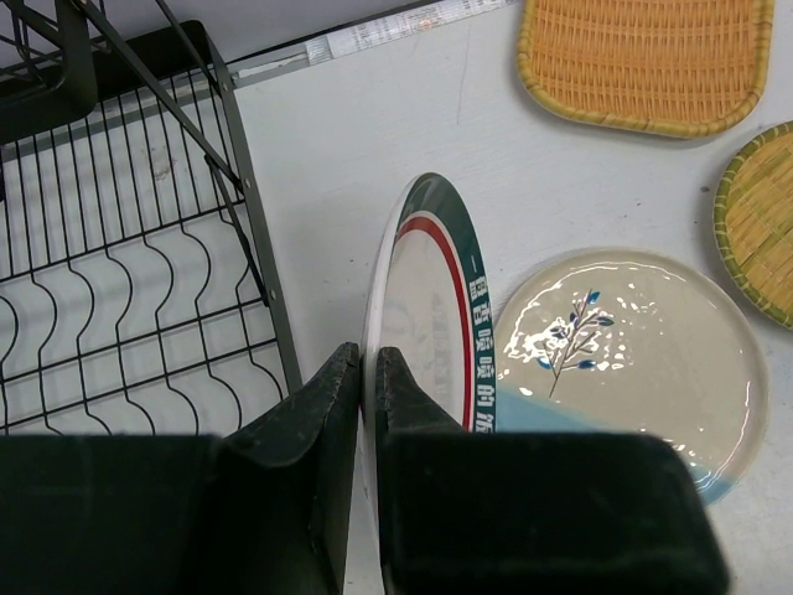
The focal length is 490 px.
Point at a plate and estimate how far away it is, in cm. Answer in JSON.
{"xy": [617, 340], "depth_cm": 37.6}
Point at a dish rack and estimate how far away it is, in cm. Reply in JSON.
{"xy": [144, 321], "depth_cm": 40.8}
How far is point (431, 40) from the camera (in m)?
0.439
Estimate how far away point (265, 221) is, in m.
0.423
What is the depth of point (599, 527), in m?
0.030
